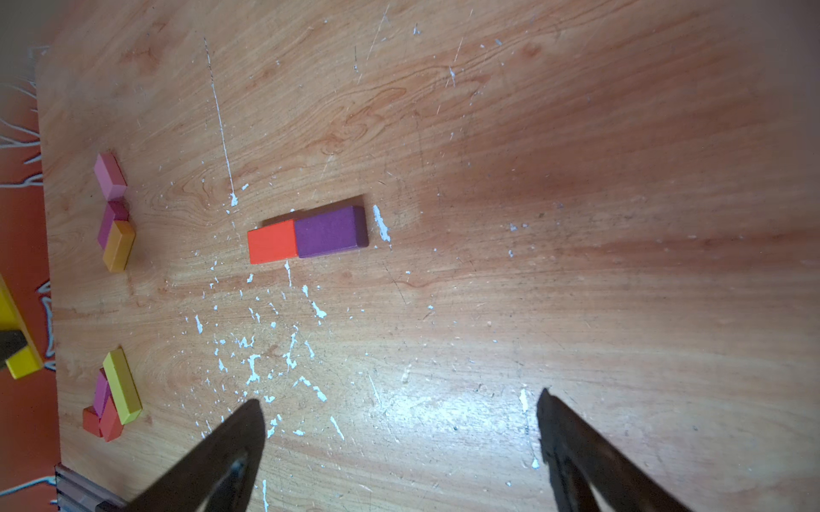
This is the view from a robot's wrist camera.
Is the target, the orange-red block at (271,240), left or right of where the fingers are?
left

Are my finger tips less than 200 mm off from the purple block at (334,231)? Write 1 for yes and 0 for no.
1

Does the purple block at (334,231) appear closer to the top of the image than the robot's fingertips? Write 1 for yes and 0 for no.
1

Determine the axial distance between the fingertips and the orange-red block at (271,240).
approximately 16.0 cm

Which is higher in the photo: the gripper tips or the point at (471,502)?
the gripper tips

